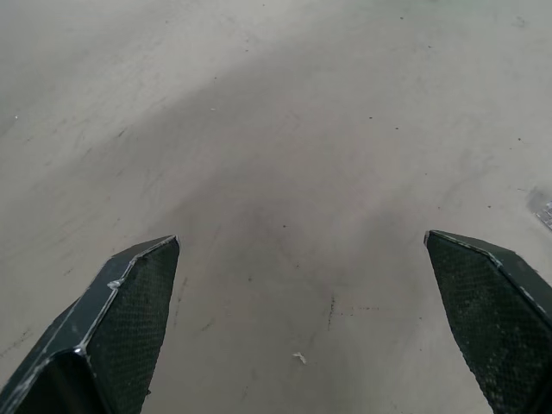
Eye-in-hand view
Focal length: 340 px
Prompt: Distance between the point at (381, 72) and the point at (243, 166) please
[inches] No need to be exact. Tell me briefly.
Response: Approximately 3 in.

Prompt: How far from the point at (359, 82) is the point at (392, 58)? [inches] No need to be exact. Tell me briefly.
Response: Straight line: 1 in.

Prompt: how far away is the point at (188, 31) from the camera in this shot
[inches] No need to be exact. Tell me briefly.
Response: Roughly 7 in from the viewpoint.

